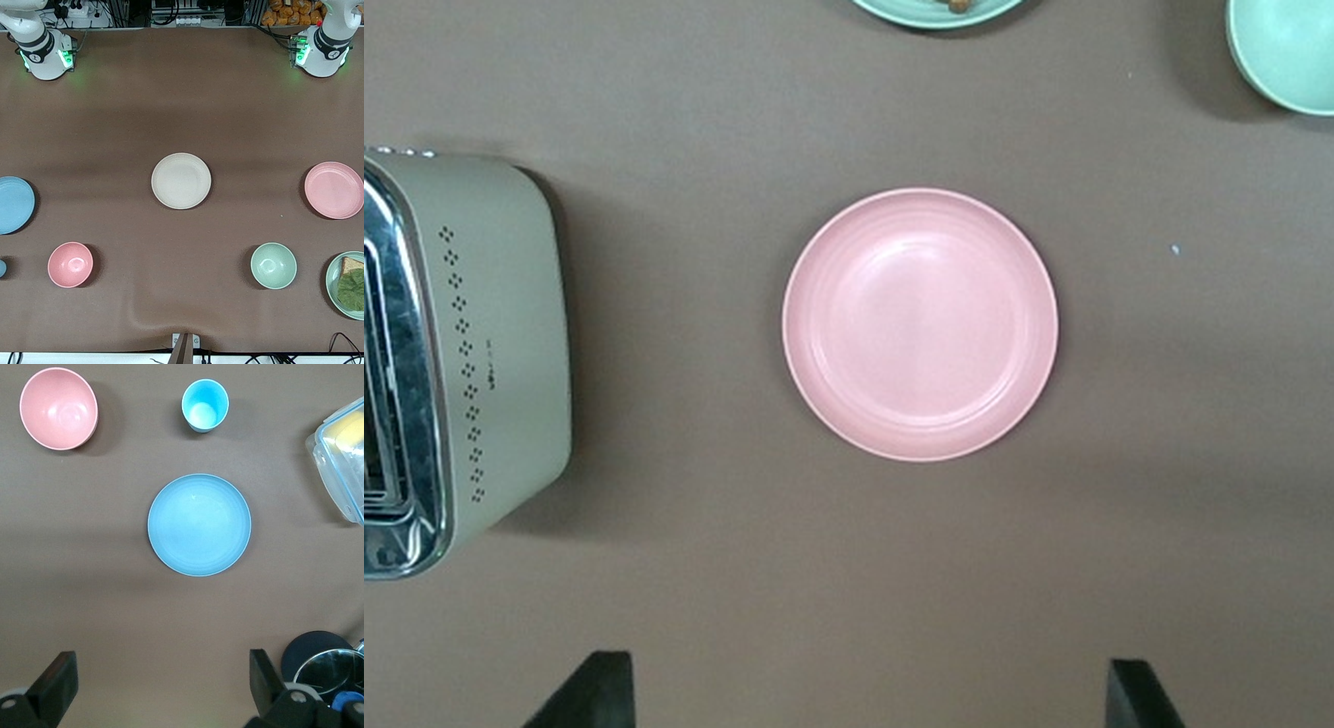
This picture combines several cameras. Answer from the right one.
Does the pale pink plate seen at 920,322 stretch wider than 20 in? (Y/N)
N.
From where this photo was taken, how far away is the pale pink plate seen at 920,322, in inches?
23.5 in.
